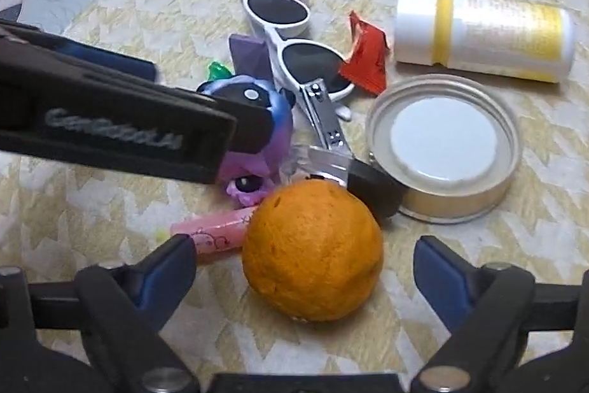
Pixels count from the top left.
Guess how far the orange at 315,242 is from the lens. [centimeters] ~15.8 cm.
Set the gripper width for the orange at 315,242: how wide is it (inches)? ~2.0 in.
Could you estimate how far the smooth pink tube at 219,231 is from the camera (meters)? ~0.202 m.
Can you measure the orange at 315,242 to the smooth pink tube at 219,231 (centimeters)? ~6.0 cm.
